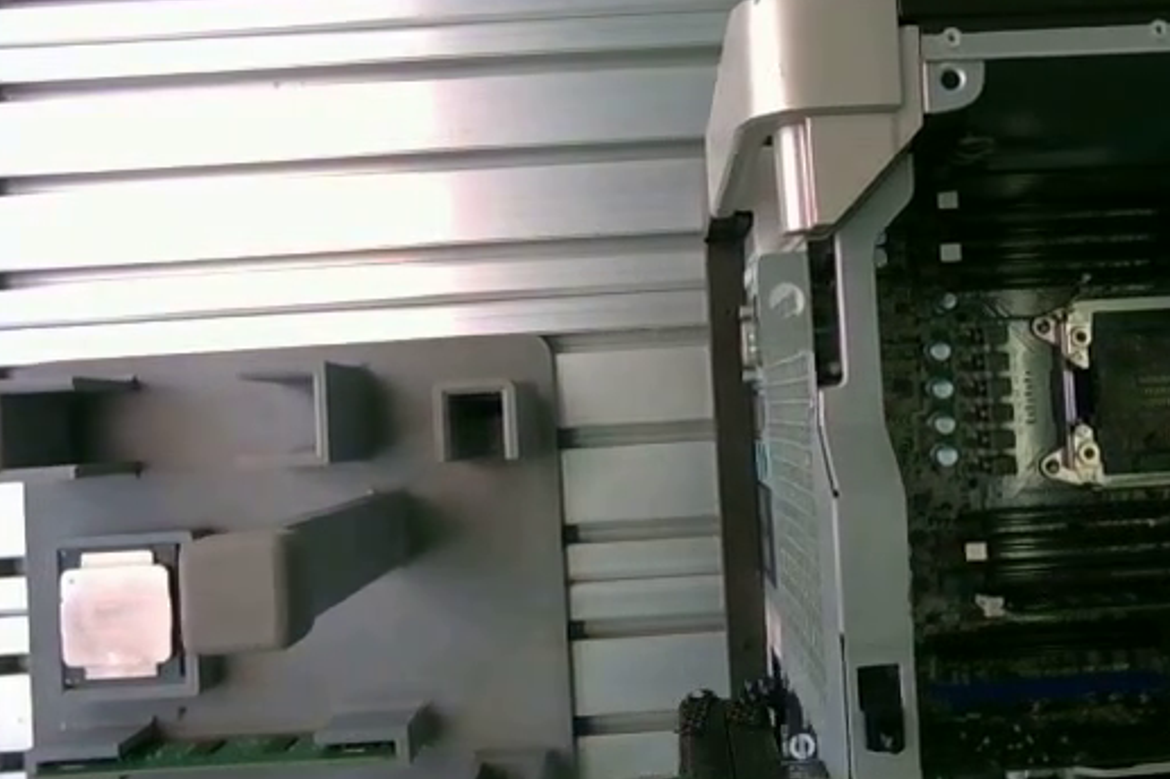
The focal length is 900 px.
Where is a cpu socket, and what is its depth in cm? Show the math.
Pixel: (1157, 406)
Opposite edges: (1150, 298), (1160, 484)
Apparent size = √((1160 - 1150)² + (484 - 298)²) = 186 px
Real size ≈ 7.5 cm
Distance = focal length × real size / apparent size = 900 × 7.5 / 186 = 36.3 cm
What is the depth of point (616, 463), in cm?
37.4
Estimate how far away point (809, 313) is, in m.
0.222
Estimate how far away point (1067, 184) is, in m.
0.360
